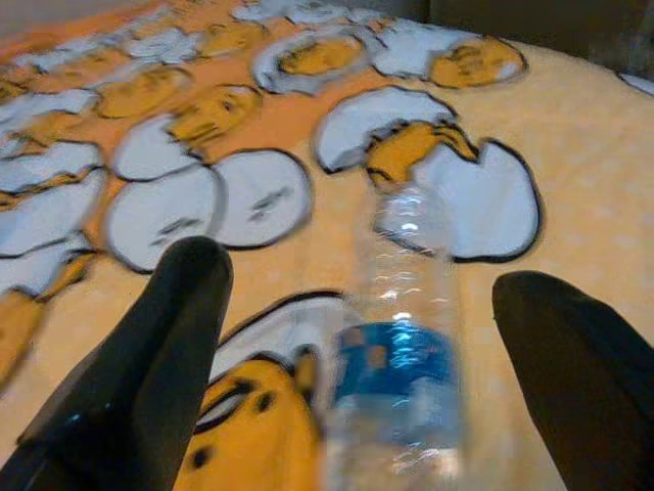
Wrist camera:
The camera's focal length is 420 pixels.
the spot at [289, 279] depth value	28.1 centimeters
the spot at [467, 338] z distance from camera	23.0 centimeters
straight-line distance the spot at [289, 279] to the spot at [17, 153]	45.1 centimeters
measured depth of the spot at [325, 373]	22.7 centimeters
